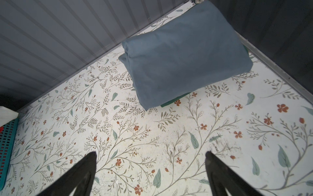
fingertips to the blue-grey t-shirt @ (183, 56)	228 mm
